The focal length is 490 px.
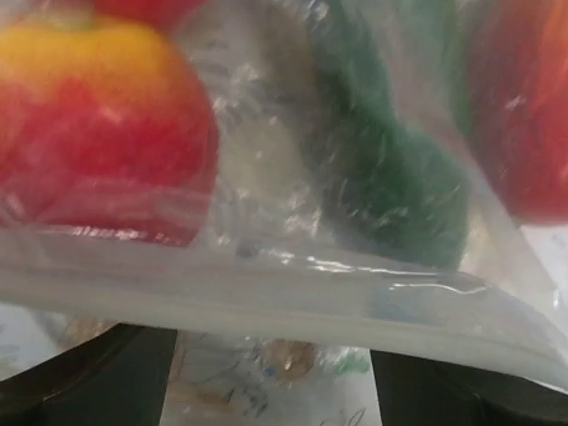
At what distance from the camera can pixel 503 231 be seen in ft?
0.565

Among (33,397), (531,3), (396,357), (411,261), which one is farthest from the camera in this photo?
(411,261)

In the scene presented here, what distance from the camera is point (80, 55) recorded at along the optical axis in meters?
0.121

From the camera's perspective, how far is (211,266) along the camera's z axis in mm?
164

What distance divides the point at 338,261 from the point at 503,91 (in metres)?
0.074

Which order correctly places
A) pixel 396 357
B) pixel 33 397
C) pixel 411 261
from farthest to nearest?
pixel 411 261, pixel 396 357, pixel 33 397

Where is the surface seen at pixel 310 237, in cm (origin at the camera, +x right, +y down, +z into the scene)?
(0.9, 0.9, 17.0)

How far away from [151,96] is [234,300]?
7.4 cm

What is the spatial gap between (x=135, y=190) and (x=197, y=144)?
20 millimetres

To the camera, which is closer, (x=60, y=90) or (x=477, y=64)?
(x=60, y=90)

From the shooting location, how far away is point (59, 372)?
85 millimetres

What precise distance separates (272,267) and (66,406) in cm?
10.0

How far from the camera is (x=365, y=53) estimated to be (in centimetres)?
16.8

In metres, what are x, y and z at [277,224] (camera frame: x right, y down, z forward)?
(-0.002, 0.004, 0.169)

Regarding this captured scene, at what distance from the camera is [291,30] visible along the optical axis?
17.0 centimetres

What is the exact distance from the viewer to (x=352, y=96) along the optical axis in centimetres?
16.9

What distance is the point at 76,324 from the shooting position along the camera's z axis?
164 millimetres

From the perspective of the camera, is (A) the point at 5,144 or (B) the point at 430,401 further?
(A) the point at 5,144

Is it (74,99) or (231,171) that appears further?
(231,171)

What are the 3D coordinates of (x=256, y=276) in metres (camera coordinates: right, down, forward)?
(-0.009, 0.022, 0.167)

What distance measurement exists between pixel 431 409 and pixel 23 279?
0.126 metres

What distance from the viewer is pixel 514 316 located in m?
0.174

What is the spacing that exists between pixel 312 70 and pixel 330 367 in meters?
0.103
